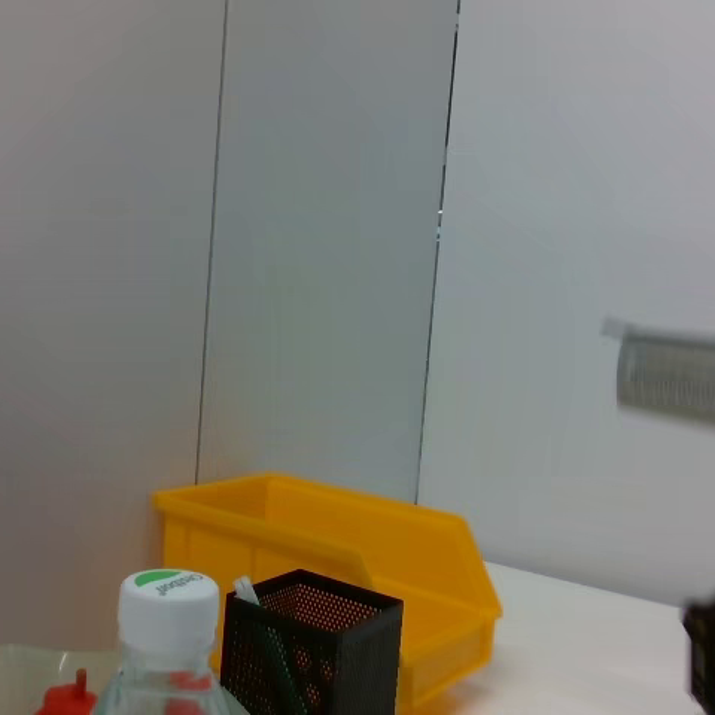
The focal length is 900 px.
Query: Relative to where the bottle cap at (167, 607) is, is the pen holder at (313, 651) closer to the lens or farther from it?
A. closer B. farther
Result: B. farther
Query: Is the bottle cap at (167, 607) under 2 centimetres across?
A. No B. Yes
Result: A. No
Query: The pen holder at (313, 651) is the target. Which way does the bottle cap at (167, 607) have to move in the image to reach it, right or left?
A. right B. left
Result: A. right
